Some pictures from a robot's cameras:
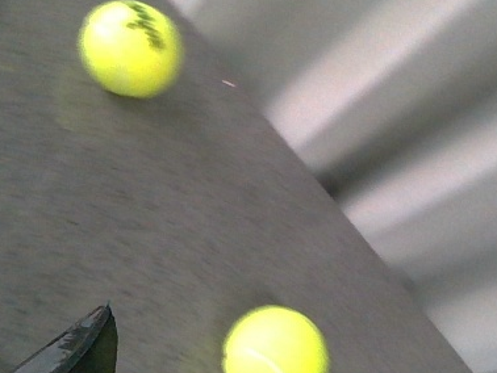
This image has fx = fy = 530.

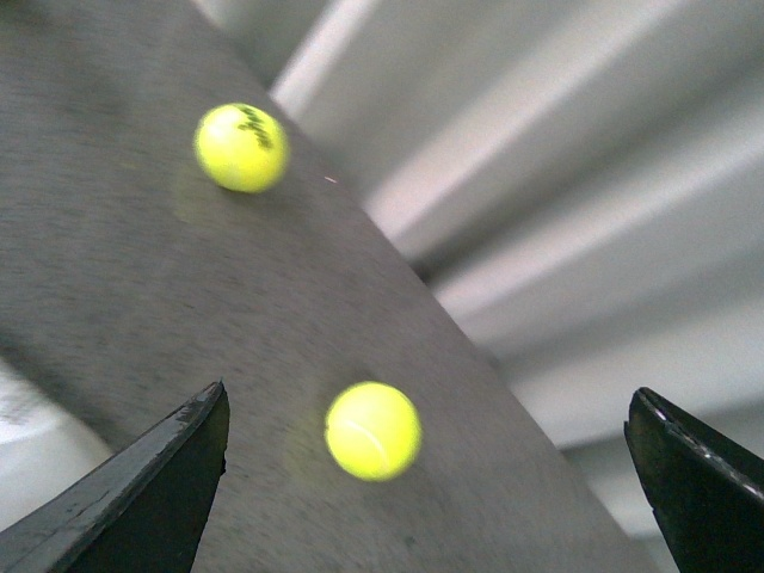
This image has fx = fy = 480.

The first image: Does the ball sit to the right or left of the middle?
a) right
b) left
b
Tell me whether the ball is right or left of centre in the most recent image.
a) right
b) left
b
